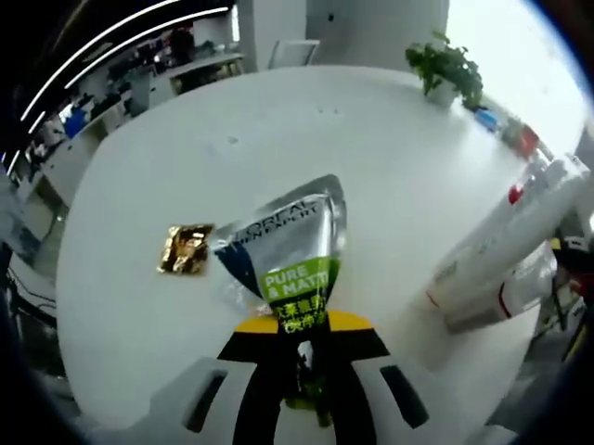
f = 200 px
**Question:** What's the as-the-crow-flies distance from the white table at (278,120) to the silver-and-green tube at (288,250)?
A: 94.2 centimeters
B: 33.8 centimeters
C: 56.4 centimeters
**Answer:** B: 33.8 centimeters

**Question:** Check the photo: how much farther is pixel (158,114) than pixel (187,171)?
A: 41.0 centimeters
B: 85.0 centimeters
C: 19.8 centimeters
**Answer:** C: 19.8 centimeters

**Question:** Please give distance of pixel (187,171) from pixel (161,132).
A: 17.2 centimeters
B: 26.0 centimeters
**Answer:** B: 26.0 centimeters

